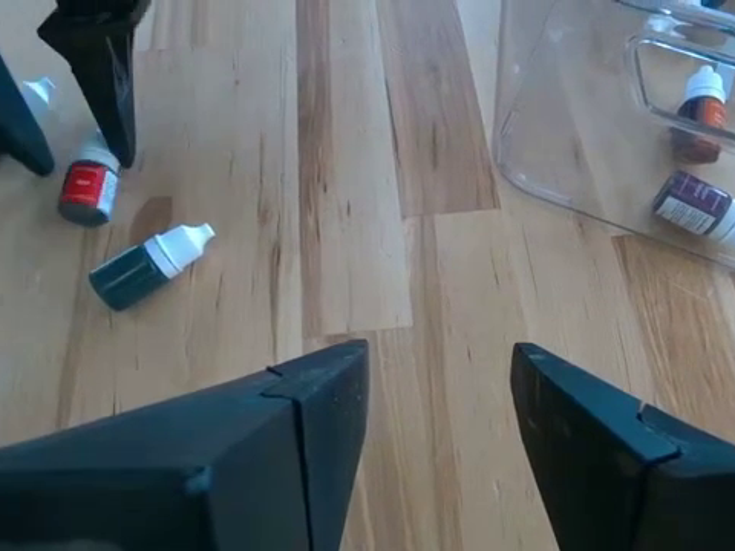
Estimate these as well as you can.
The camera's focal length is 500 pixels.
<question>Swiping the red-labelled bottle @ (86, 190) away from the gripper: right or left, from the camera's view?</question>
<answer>left</answer>
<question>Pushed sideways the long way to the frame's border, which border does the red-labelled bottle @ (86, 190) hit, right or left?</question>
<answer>right</answer>
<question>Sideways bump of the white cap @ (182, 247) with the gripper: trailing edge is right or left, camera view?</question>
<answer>right</answer>
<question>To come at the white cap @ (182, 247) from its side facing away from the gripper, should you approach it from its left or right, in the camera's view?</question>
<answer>left</answer>
